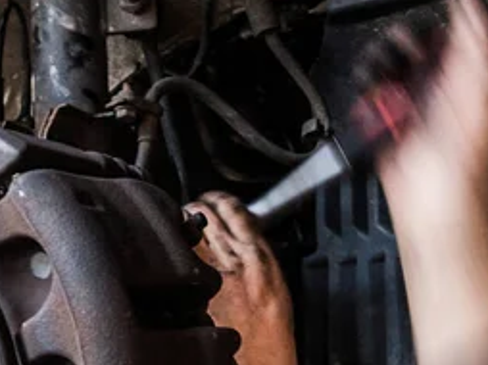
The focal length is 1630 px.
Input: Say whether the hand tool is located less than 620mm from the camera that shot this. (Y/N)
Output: N
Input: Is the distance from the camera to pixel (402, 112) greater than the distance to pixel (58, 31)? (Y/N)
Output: N
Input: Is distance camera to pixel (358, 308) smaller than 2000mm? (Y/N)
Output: Y
